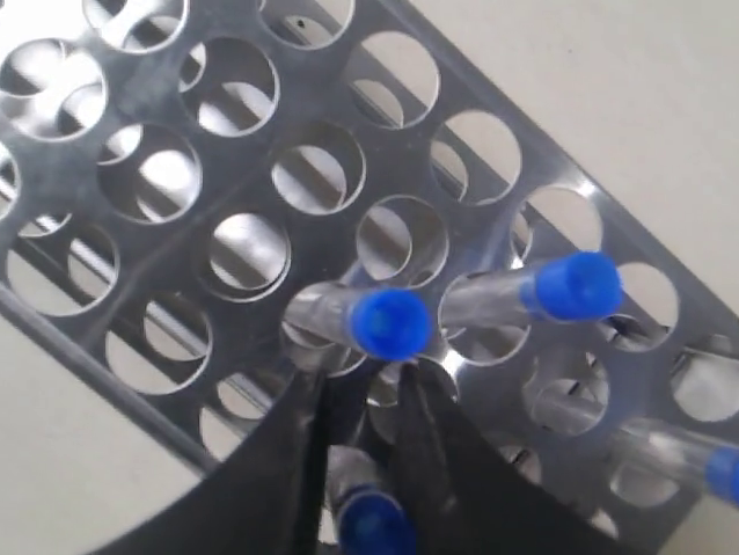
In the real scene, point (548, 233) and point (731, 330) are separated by 51 millimetres, point to point.
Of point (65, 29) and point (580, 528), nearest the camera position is point (580, 528).
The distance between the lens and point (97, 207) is 122 millimetres.
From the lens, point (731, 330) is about 141 millimetres away.
